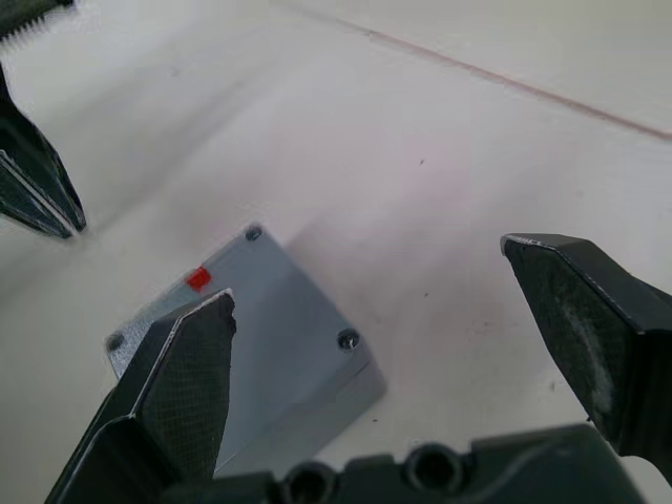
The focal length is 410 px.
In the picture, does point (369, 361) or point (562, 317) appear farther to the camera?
point (369, 361)

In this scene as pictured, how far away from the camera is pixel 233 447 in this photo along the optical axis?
10.4 cm

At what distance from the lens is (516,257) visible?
0.318 feet

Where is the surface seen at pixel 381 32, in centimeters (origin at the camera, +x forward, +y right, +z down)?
(29.3, 3.3, -15.4)

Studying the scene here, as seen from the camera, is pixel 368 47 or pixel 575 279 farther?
pixel 368 47

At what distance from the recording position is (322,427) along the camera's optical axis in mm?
132

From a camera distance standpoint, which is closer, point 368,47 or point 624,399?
point 624,399

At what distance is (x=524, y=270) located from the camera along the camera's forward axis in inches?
3.64

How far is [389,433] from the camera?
14.1 cm

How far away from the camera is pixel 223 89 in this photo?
27.9 centimetres

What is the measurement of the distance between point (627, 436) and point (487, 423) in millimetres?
78

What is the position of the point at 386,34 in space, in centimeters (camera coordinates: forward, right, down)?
(29.1, 3.6, -15.2)

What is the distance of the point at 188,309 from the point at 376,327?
0.091 meters

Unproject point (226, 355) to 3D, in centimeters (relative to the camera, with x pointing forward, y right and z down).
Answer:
(9.7, -2.6, 2.6)

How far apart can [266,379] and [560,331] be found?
75mm

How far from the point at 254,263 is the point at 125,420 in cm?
8.4

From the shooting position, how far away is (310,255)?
0.190 m

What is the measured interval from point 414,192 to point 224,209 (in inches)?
3.83

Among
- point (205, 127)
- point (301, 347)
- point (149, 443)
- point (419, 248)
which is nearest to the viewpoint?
point (149, 443)

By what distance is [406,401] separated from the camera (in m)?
0.146

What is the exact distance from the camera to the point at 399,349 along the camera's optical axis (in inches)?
6.18

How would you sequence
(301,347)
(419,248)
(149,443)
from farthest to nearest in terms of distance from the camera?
(419,248) > (301,347) > (149,443)

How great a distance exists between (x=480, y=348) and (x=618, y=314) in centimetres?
9.4
